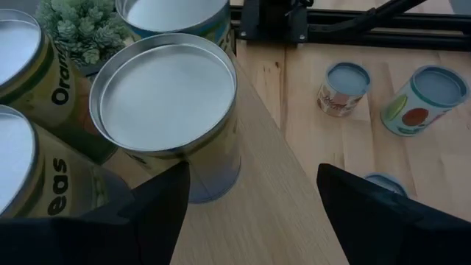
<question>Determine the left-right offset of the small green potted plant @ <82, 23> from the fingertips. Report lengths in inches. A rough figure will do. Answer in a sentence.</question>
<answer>The lateral move that lines the hand up with the small green potted plant @ <82, 23> is 9 in left.</answer>
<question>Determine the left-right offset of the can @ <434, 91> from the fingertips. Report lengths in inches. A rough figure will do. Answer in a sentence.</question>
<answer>The lateral move that lines the hand up with the can @ <434, 91> is 10 in right.</answer>
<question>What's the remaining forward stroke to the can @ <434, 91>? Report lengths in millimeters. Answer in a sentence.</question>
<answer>Along where the gripper points, the separation between its tips and the can @ <434, 91> is 208 mm.</answer>
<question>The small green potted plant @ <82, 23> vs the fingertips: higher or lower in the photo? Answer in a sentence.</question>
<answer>The small green potted plant @ <82, 23> is higher in the photo.</answer>
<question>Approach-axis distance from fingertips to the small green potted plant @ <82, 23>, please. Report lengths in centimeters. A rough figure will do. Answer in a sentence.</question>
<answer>For the fingertips to be even with the small green potted plant @ <82, 23>, the arm must advance 26 cm.</answer>
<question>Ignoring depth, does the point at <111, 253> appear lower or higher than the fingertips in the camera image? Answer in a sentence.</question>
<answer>In the camera image, the point at <111, 253> appears lower than the fingertips.</answer>
